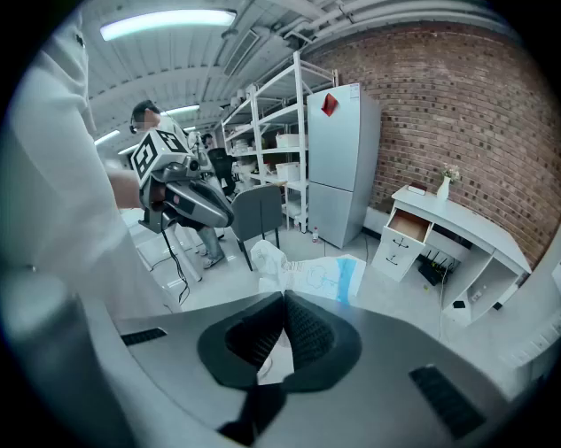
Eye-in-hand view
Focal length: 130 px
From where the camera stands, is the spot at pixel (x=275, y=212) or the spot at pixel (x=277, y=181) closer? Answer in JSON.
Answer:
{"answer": "spot at pixel (x=275, y=212)"}
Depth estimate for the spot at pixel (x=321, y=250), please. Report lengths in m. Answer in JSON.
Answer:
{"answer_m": 1.58}
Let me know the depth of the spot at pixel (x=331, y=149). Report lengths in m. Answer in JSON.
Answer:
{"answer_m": 1.12}
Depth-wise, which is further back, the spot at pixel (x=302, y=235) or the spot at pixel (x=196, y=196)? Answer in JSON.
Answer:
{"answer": "spot at pixel (x=302, y=235)"}
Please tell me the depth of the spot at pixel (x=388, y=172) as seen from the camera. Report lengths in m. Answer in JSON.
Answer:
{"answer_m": 1.26}
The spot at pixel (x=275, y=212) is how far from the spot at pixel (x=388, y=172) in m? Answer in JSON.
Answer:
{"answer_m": 1.40}
